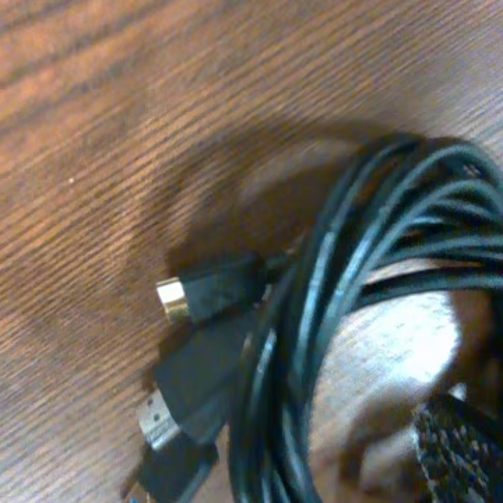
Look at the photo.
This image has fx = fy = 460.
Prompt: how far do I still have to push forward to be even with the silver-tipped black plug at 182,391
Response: 1.6 centimeters forward.

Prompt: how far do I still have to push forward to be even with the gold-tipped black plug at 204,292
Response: 3.0 centimeters forward.

